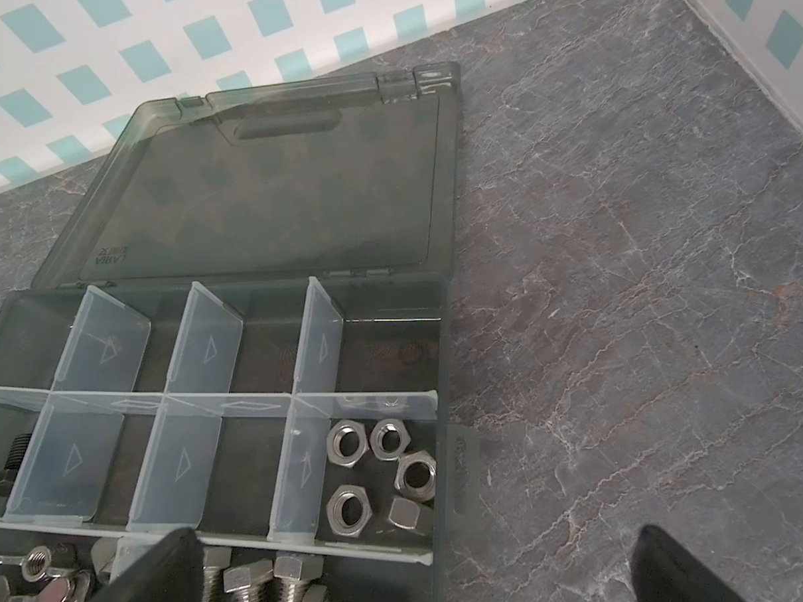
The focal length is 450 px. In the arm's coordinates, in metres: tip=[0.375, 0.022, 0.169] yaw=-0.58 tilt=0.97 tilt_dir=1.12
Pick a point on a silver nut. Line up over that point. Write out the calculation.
Silver nut: at (346, 495)
Spot straight below the gripper: (471, 558)
Error right in the image ≈ -0.066 m
Error up in the image ≈ 0.029 m
Image right, in the arm's axes = (cos(yaw), sin(yaw)) = (cos(-0.58), sin(-0.58)) = (0.836, -0.548)
Image up, in the arm's axes = (-sin(yaw), cos(yaw)) = (0.548, 0.836)
Move = error right × image right + error up × image up = -0.066 × (0.836, -0.548) + 0.029 × (0.548, 0.836) = (-0.039, 0.060) m
New position = tip + move = (0.375, 0.022) + (-0.039, 0.060) = (0.336, 0.082) m
Distance to move = √((-0.039)² + 0.060²) = 0.072 m
Lined up before the move (within 0.02 m)? 0.072 ≥ 0.02, so no
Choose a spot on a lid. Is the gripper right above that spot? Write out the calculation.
Lid: at (302, 177)
Spot straight below the gripper: (471, 558)
Error right in the image ≈ -0.116 m
Error up in the image ≈ 0.252 m
Image right, in the arm's axes = (cos(yaw), sin(yaw)) = (cos(-0.58), sin(-0.58)) = (0.836, -0.548)
Image up, in the arm's axes = (-sin(yaw), cos(yaw)) = (0.548, 0.836)
Move = error right × image right + error up × image up = -0.116 × (0.836, -0.548) + 0.252 × (0.548, 0.836) = (0.041, 0.274) m
New position = tip + move = (0.375, 0.022) + (0.041, 0.274) = (0.416, 0.296) m
Distance to move = √(0.041² + 0.274²) = 0.277 m
Lined up (within 0.02 m)? 0.277 ≥ 0.02, so no
